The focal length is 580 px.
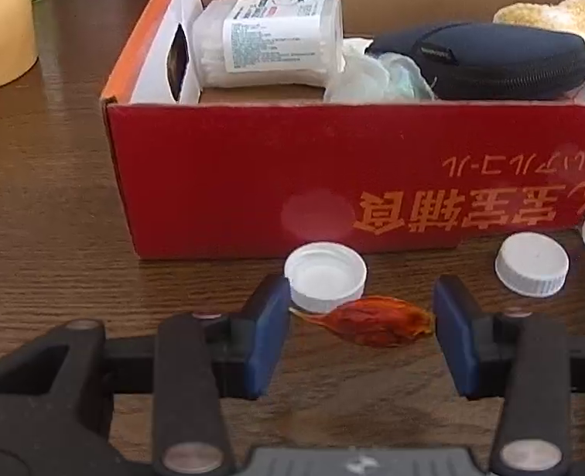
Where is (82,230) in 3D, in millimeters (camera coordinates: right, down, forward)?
(-93, -1, 243)

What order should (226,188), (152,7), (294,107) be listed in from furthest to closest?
(152,7) → (226,188) → (294,107)

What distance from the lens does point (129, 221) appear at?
21.3 centimetres

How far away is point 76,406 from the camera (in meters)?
0.076

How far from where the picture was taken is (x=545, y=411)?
6.9cm

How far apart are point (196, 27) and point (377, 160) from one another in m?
0.173

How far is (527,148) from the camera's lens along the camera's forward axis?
19.6cm

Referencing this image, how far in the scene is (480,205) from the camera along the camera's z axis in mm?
215

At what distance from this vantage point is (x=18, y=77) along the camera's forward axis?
0.361 m

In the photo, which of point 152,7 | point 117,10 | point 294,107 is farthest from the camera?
point 117,10

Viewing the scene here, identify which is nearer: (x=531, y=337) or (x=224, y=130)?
(x=531, y=337)

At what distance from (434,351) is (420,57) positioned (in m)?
0.136

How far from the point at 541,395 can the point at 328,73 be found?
270 millimetres

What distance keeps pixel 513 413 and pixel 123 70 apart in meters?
0.179

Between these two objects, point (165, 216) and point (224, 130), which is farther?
point (165, 216)

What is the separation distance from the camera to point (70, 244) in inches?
9.30

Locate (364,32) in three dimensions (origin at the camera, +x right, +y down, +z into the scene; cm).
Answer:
(5.0, -14.6, 39.1)

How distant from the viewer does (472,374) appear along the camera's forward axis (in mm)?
98

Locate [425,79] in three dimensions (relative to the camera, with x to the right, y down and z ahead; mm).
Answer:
(60, -71, 248)

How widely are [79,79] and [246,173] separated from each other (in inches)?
8.66

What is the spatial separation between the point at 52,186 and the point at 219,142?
12.3 centimetres

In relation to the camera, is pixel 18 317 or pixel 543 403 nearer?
pixel 543 403

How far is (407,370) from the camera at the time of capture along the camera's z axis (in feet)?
0.621
